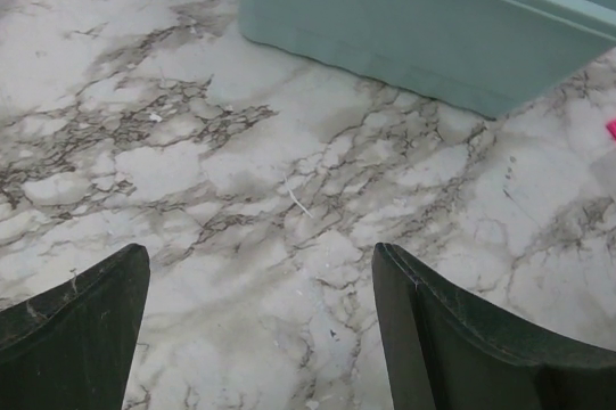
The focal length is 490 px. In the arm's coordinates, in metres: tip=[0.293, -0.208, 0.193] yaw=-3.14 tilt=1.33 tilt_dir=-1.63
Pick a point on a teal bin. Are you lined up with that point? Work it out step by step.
Teal bin: pixel (461, 5)
Going straight down, the gripper lands at: (205, 344)
Error right in the picture: about 0.135 m
Error up in the picture: about 0.192 m
Picture right, in the arm's axes = (cos(yaw), sin(yaw)) = (cos(-3.14), sin(-3.14)) = (-1.000, -0.002)
Picture up, in the arm's axes = (-sin(yaw), cos(yaw)) = (0.002, -1.000)
Move = error right * picture right + error up * picture up = 0.135 * (-1.000, -0.002) + 0.192 * (0.002, -1.000) = (-0.135, -0.192) m
Target = tip + move = (0.293, -0.208) + (-0.135, -0.192) = (0.158, -0.400) m
Length of the move = sqrt((-0.135)^2 + (-0.192)^2) = 0.235 m
Lined up (within 0.02 m)? 0.235 >= 0.02, so no
